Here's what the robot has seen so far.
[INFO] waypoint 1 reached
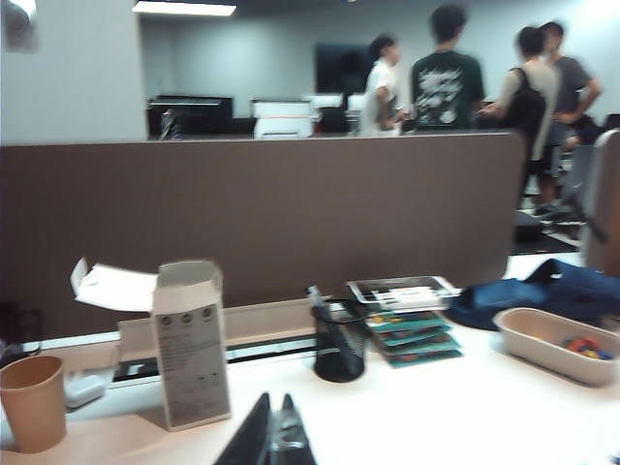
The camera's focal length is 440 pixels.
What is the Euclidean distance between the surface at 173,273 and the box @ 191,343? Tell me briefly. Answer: Roughly 103 mm.
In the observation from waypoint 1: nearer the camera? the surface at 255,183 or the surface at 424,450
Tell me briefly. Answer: The surface at 424,450 is nearer the lens.
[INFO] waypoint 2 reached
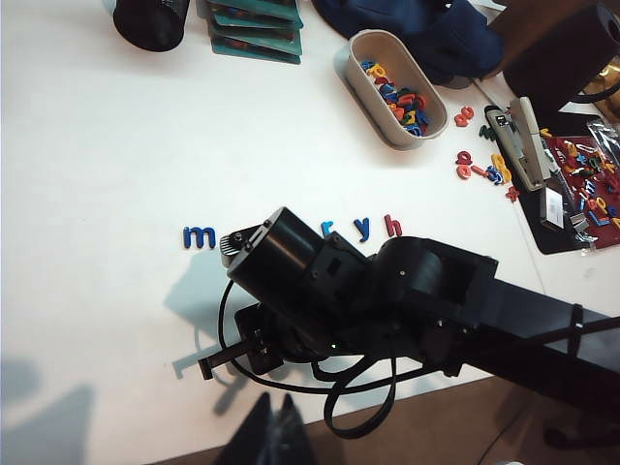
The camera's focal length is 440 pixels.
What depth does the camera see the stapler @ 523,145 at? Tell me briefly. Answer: Roughly 758 mm.
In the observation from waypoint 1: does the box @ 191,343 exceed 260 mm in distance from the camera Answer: Yes.
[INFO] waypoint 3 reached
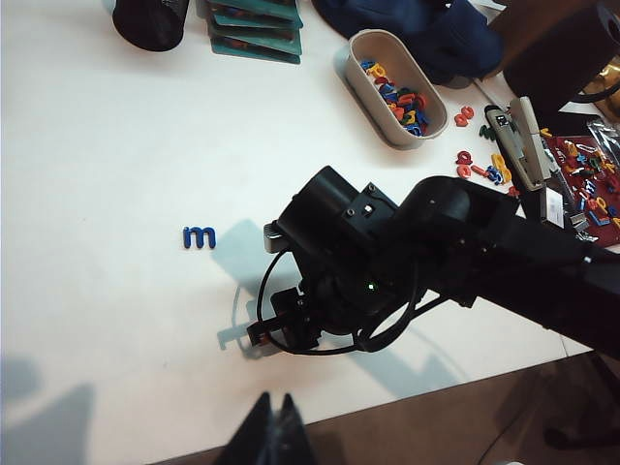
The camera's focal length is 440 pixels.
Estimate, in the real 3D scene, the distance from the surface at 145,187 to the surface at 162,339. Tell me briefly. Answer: Roughly 167 mm.
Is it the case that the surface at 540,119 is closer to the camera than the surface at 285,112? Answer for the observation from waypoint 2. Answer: No.
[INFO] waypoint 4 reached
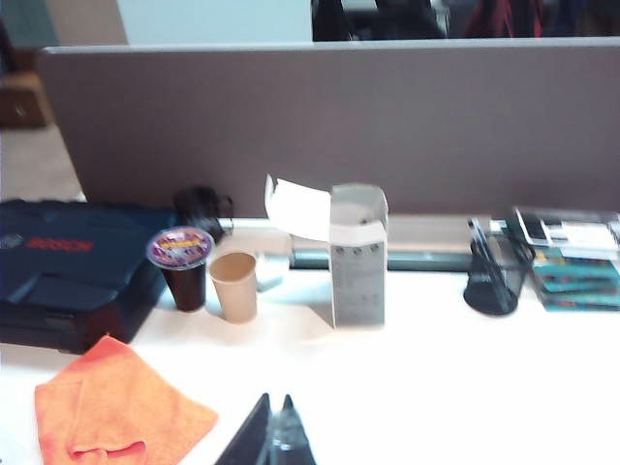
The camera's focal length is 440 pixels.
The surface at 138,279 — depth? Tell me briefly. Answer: 674 mm from the camera.
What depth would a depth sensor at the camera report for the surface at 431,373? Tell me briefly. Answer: Depth: 598 mm.
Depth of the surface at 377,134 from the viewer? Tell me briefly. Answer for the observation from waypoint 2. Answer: 665 mm.
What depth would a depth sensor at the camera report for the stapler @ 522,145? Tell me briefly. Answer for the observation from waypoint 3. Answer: Somewhere near 765 mm.
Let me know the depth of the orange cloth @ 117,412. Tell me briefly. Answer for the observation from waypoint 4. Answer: I'd estimate 557 mm.
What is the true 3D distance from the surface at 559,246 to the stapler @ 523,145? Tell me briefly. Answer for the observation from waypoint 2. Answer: My estimate is 181 mm.
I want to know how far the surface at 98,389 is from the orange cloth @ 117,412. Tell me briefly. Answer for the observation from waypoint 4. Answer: Best guess: 51 mm.
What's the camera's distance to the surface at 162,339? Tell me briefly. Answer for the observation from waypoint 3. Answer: It's roughly 435 mm from the lens.
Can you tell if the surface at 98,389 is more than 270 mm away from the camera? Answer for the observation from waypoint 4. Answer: Yes.
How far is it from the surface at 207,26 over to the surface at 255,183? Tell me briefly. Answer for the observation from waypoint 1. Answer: Somewhere around 4047 mm.
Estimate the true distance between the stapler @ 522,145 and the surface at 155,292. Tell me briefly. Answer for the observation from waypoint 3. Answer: It's about 643 mm.
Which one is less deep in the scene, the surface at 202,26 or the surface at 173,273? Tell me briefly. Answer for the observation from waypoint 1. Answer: The surface at 173,273 is nearer.
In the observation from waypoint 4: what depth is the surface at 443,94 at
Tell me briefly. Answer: Its depth is about 718 mm.
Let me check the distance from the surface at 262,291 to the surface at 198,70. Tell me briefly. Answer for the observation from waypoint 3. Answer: Just about 311 mm.
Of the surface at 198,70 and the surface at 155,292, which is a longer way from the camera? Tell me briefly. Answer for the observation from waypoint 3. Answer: That's the surface at 198,70.
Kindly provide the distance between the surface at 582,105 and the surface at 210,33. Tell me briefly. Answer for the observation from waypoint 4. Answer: Just about 1726 mm.
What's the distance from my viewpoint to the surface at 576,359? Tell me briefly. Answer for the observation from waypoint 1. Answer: Its depth is about 634 mm.
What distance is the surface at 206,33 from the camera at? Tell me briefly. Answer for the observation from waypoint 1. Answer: 4235 mm.
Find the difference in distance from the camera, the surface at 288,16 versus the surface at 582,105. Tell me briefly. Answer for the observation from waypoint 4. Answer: The gap is 1416 mm.
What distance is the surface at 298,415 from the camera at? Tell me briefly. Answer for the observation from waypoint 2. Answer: Depth: 460 mm.
